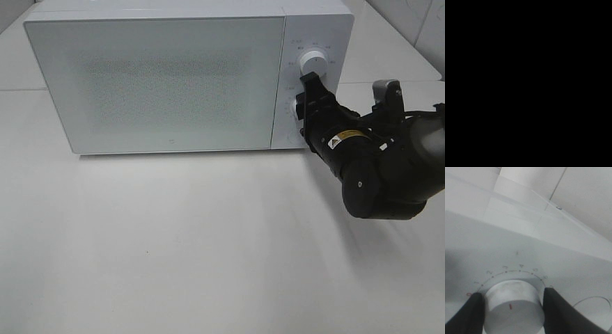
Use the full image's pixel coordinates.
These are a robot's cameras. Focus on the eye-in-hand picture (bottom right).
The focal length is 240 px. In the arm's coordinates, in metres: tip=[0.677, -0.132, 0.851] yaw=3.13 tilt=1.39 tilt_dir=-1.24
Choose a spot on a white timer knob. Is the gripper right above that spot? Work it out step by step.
White timer knob: at (514, 305)
Where the gripper would land: (514, 321)
Gap right in the image ≈ 0.005 m
Gap up in the image ≈ 0.006 m
Image right, in the arm's axes = (cos(yaw), sin(yaw)) = (cos(3.13), sin(3.13)) = (-1.000, 0.012)
Image up, in the arm's axes = (-sin(yaw), cos(yaw)) = (-0.012, -1.000)
Move = gap right × image right + gap up × image up = 0.005 × (-1.000, 0.012) + 0.006 × (-0.012, -1.000) = (-0.005, -0.006) m
New position = tip + move = (0.677, -0.132) + (-0.005, -0.006) = (0.672, -0.138) m
Length of the move = √((-0.005)² + (-0.006)²) = 0.008 m
Lined up (within 0.02 m)? 0.008 < 0.02, so yes
